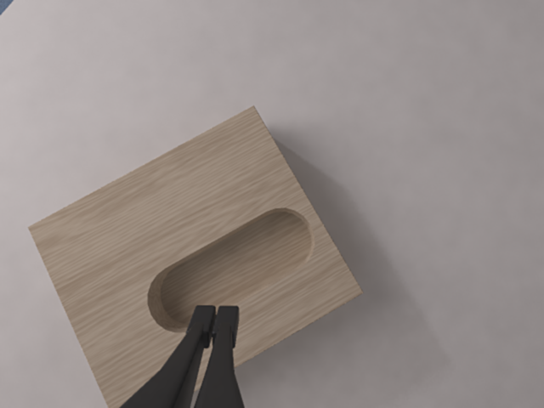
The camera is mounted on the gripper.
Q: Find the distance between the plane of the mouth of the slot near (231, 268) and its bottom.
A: 2 centimeters
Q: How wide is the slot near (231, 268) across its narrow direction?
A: 4 centimeters
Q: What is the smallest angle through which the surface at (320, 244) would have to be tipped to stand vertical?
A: 90°
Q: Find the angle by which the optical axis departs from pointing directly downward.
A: 8°
